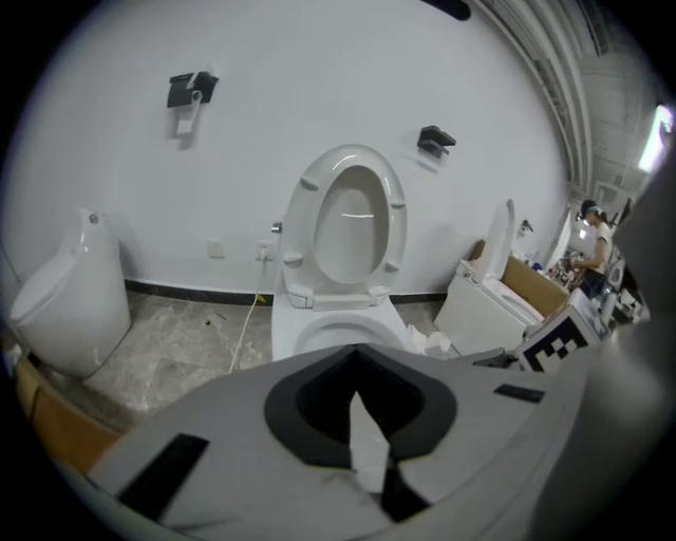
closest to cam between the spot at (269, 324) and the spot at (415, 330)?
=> the spot at (269, 324)
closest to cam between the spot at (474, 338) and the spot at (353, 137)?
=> the spot at (353, 137)
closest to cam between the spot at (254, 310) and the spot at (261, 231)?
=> the spot at (261, 231)
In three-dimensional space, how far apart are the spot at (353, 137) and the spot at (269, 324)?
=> 95.7 centimetres
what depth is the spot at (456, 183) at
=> 78.6 centimetres
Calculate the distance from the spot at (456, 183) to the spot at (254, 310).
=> 139.3 centimetres
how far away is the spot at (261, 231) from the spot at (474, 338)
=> 125.6 centimetres
